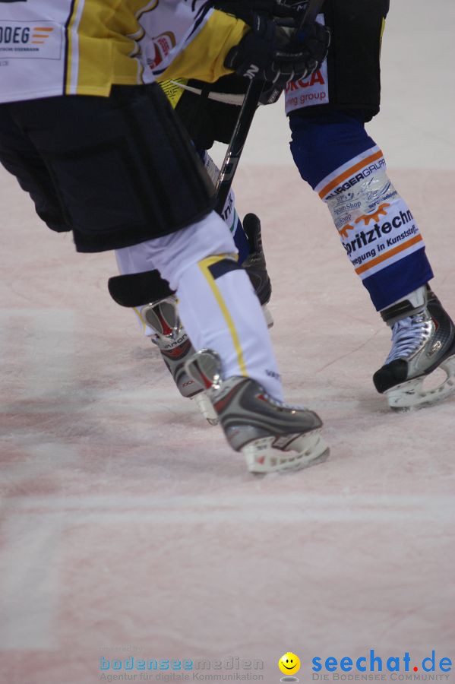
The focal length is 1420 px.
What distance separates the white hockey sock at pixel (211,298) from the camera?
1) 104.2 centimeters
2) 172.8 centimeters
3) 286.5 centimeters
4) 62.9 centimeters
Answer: 3)
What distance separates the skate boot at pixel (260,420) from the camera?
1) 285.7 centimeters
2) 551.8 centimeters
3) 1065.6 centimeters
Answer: 1)
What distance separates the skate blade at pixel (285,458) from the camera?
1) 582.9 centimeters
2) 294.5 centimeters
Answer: 2)
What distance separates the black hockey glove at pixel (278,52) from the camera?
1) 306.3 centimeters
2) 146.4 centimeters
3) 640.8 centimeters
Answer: 1)
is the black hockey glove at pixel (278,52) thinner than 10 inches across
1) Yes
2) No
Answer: 1)
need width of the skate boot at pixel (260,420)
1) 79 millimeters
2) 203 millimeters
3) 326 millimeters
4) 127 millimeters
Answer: 4)
